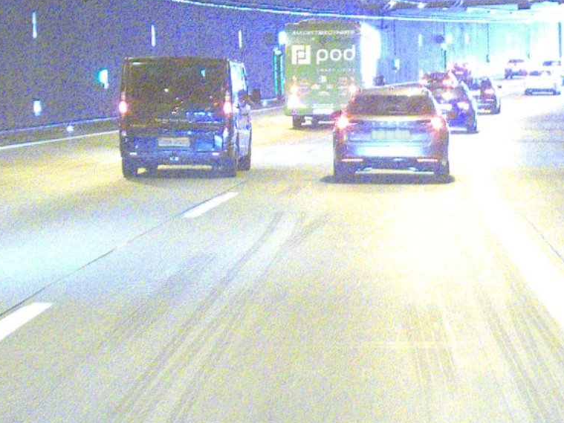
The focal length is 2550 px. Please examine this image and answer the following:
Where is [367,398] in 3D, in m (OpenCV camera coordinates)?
(0.42, 0.91, 12.49)

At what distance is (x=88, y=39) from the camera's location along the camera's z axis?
7423cm

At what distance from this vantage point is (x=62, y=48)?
7033 centimetres

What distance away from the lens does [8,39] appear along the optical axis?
6356cm

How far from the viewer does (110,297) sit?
18125 millimetres

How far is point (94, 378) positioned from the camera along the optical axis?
13183mm

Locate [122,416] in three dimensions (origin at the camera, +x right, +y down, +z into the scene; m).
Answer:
(-0.73, 0.93, 11.71)

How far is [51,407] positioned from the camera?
12.1 meters

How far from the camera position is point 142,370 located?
542 inches

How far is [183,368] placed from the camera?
45.0 feet

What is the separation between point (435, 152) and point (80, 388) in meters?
25.4

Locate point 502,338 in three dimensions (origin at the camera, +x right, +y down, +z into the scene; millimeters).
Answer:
(1325, 761, 15299)

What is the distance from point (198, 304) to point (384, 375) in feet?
14.3

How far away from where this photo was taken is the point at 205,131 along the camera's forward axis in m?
39.7
